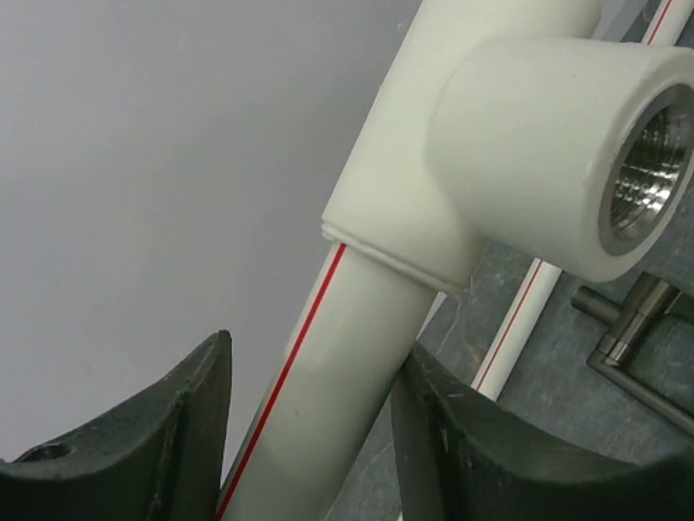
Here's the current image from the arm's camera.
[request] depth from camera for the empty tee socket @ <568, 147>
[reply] 8.7 centimetres.
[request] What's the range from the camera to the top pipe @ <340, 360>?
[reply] 11.6 centimetres.
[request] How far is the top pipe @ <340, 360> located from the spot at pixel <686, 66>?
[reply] 7.8 centimetres.
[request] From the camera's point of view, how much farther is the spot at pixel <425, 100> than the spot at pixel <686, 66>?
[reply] 2.1 centimetres.
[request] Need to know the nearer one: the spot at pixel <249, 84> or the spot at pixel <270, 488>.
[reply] The spot at pixel <270, 488>.
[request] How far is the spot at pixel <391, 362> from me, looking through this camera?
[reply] 12.1 centimetres.
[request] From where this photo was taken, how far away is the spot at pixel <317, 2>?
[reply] 40.5 centimetres.
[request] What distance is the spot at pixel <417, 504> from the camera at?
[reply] 11.0 centimetres.
